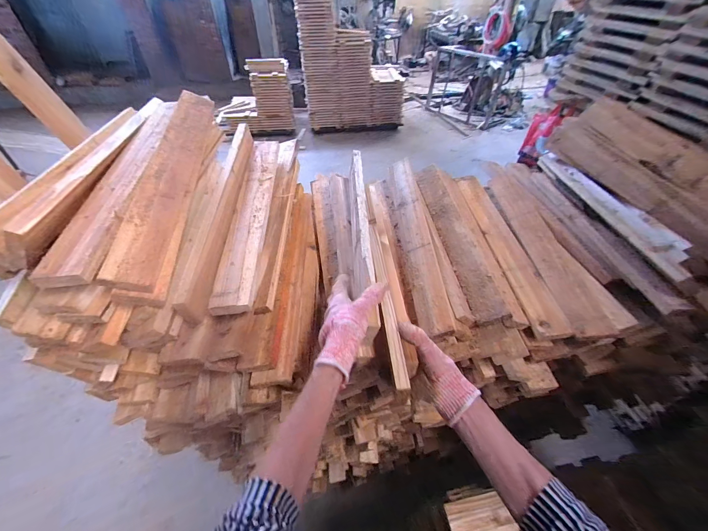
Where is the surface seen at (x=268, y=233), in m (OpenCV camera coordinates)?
(-0.164, -0.060, 0.586)

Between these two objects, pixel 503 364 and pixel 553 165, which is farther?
pixel 553 165

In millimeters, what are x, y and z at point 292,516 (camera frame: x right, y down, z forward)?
(-66, 267, 326)

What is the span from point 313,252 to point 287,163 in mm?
239

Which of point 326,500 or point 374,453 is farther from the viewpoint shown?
point 326,500

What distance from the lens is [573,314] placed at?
570 mm

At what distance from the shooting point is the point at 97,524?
1.583 metres

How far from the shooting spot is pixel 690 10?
156.7cm

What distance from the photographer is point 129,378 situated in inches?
21.15

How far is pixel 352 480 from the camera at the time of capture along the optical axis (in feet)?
4.024

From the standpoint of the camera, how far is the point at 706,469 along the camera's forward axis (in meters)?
0.620

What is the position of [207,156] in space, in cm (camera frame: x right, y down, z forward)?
(-31.4, -23.5, 65.9)

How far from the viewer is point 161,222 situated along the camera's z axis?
0.470 meters

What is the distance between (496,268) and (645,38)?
2.337m

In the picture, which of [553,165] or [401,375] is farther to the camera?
[553,165]

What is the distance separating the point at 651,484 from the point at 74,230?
119.7 centimetres

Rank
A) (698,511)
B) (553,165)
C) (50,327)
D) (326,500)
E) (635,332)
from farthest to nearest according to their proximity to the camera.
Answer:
(326,500) > (553,165) > (698,511) > (635,332) > (50,327)

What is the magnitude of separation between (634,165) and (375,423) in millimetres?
952

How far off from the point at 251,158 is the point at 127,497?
2.020m

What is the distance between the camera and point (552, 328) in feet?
1.868

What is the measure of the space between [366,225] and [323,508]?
1378 mm

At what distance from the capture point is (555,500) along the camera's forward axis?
343mm

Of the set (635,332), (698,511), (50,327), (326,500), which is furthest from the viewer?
(326,500)
